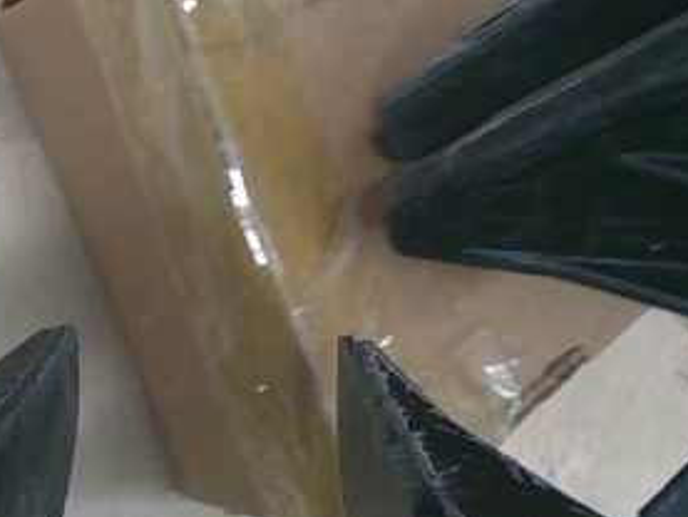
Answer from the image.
The z-distance from the camera to pixel (36, 110) is 0.186 m.
Relative to the camera, pixel (180, 224) sits at a depth of 0.161 m.
Out of pixel (664, 329) and pixel (522, 182), the one further from the camera is pixel (664, 329).
Taking depth into account, pixel (180, 224) and pixel (604, 11) are 0.077 m apart.
The segment joining pixel (664, 329) and pixel (428, 13) has a length of 0.194 m.
